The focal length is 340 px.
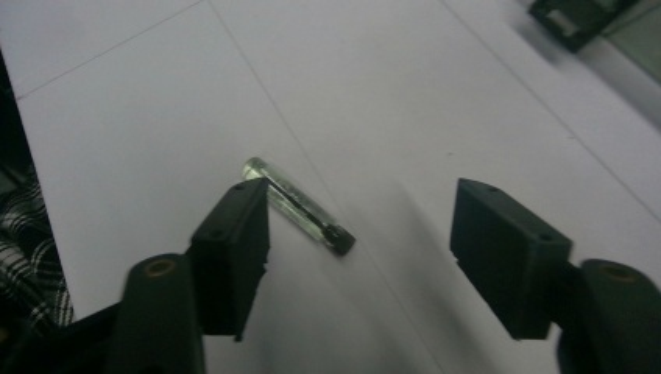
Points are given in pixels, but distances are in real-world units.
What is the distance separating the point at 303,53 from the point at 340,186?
6.7 centimetres

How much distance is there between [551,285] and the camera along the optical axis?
6.7 cm

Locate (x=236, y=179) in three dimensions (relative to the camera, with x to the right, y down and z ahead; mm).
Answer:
(-38, -3, 139)

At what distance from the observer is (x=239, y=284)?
0.07m

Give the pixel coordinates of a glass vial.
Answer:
(301,206)

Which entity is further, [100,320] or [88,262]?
[88,262]

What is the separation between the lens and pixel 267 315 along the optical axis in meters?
0.12

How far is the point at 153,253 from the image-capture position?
13.3cm

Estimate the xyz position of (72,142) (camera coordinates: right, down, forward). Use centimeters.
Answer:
(-11.7, -2.0, 15.3)

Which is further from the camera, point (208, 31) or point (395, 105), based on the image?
point (208, 31)

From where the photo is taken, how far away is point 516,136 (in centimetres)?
13.2

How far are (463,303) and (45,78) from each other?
215 millimetres

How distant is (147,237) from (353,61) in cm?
11.4

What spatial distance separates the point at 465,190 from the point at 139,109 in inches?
5.69

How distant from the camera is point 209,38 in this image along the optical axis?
16.4 cm

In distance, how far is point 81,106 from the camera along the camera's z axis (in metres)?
0.16

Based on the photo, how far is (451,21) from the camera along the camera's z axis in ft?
0.50
